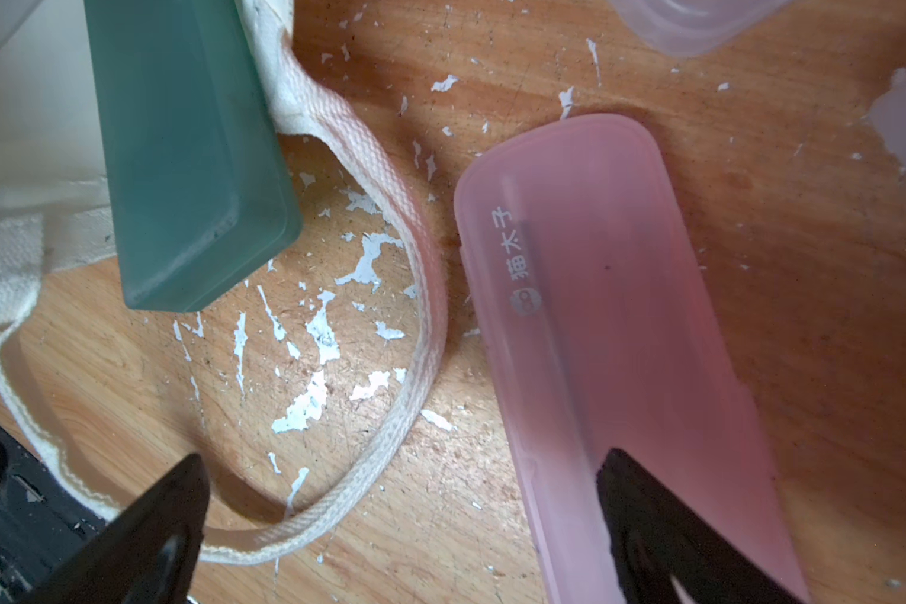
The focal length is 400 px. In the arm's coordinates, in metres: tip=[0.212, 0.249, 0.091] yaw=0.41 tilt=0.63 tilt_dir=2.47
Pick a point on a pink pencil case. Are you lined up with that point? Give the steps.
Pink pencil case: at (619, 329)
Going straight down, the gripper lands at: (468, 391)
Gap right in the picture ≈ 0.058 m
Gap up in the picture ≈ 0.027 m
Picture right, in the arm's axes = (cos(yaw), sin(yaw)) = (cos(0.41), sin(0.41)) = (0.917, 0.399)
Picture up, in the arm's axes = (-sin(yaw), cos(yaw)) = (-0.399, 0.917)
Move = gap right * picture right + gap up * picture up = 0.058 * (0.917, 0.399) + 0.027 * (-0.399, 0.917) = (0.042, 0.048) m
Target = tip + move = (0.212, 0.249) + (0.042, 0.048) = (0.254, 0.297) m
Length of the move = sqrt(0.042^2 + 0.048^2) = 0.064 m
Lined up (within 0.02 m)? 0.064 >= 0.02, so no
